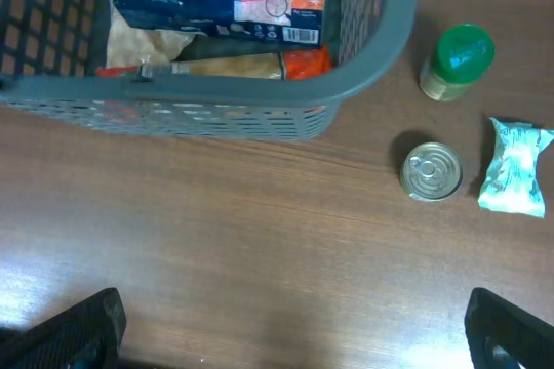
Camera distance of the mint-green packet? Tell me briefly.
Roughly 0.421 meters from the viewpoint.
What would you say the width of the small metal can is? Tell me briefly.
Maybe 0.078 meters.
